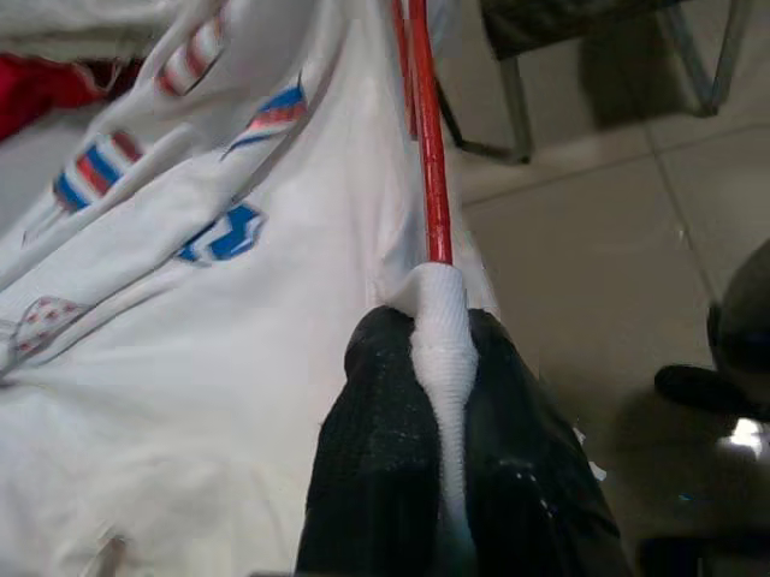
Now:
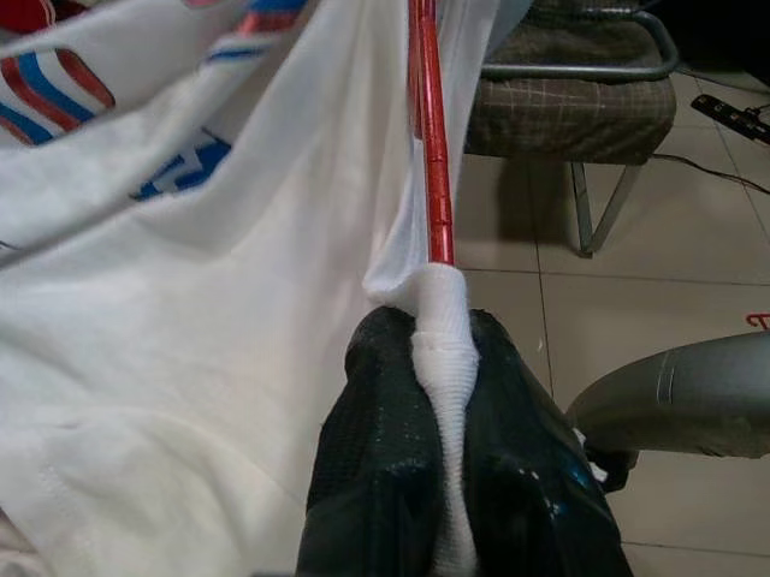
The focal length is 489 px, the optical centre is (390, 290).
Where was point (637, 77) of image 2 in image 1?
out of view
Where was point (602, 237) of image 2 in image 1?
[725, 85]
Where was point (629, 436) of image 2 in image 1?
out of view
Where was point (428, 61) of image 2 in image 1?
moved
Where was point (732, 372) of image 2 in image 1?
out of view
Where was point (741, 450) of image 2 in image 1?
out of view
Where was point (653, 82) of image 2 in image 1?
out of view
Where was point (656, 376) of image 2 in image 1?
out of view
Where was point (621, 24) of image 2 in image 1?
out of view
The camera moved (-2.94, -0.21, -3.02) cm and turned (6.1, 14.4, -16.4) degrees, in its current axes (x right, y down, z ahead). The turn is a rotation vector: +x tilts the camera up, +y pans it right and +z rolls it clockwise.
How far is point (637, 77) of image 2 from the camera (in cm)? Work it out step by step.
In image 1: out of view, so can't triangulate
Depth: about 86.2 cm
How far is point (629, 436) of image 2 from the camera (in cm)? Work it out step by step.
In image 1: out of view, so can't triangulate
Depth: about 47.4 cm
